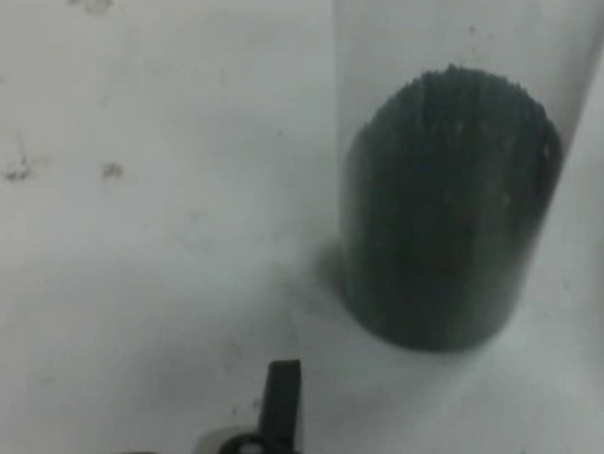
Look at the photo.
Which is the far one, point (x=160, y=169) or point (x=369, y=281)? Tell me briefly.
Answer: The farther one is point (x=160, y=169).
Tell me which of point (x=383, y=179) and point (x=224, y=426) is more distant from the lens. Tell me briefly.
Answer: Point (x=224, y=426), I'd say.
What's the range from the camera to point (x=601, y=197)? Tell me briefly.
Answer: Close to 31.3 cm.
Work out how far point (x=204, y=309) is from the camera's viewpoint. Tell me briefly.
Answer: Close to 29.4 cm.
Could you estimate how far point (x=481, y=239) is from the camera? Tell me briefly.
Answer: Roughly 23.2 cm.
